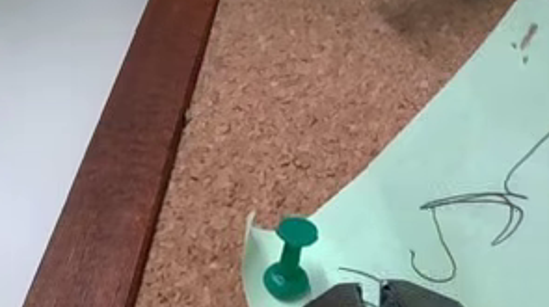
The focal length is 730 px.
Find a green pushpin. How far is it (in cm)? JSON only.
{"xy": [291, 257], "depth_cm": 11.7}
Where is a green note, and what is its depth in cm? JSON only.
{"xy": [514, 192], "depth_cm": 12.3}
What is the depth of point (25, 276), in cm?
14.1
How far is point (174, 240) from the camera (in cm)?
13.1
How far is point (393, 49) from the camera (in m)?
0.18
